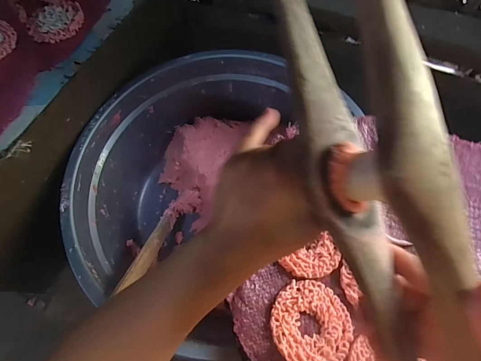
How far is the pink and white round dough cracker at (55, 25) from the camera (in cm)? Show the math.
Edges: (27, 22), (83, 22)
Actual size ≈ 7.9 cm
Size in the image = 83 − 27 = 56 px
Focal length ≈ 300 px
Distance from the camera = focal length × actual size / size in the image = 300 × 7.9 / 56 = 42.3 cm
